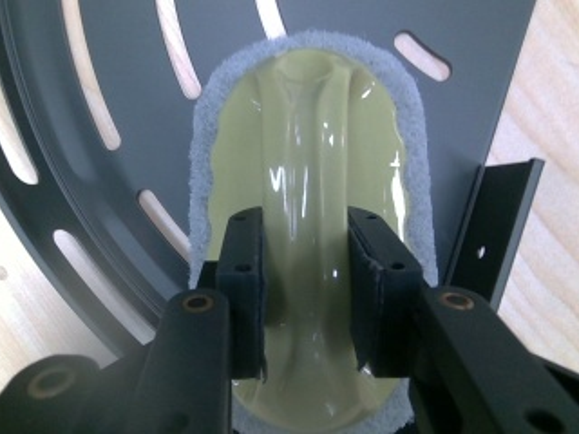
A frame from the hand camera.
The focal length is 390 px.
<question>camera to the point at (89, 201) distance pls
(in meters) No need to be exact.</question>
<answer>0.16</answer>
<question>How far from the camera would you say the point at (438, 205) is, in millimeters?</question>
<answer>161</answer>
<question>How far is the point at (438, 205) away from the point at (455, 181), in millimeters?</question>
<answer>11</answer>
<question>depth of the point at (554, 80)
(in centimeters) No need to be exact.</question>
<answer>16</answer>
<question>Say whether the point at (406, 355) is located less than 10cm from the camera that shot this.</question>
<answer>yes</answer>
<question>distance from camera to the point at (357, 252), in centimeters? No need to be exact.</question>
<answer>9</answer>
